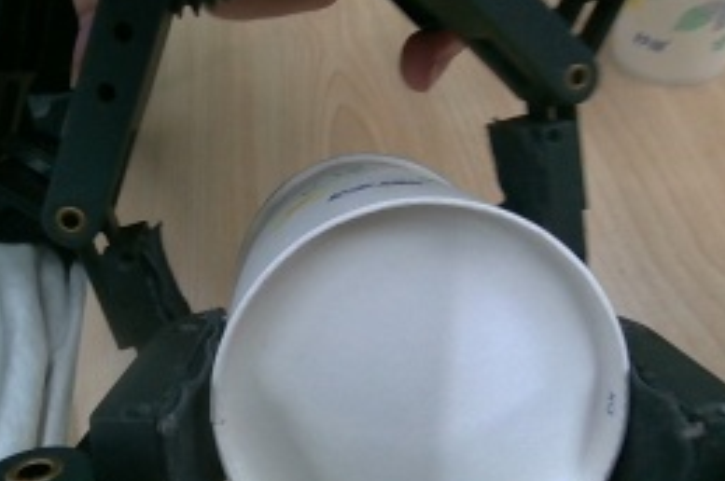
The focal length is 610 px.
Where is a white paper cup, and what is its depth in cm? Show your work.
Pixel: (421, 362)
Edges: (225, 335), (622, 434)
Span in the image = sqrt((622 - 225)^2 + (434 - 335)^2) = 409 px
Actual span: about 5.4 cm
Depth = focal length * actual span / span in the image = 610 * 5.4 / 409 = 8.1 cm
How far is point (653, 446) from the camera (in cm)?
7.6
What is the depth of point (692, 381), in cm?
7.7
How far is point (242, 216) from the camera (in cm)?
27.9
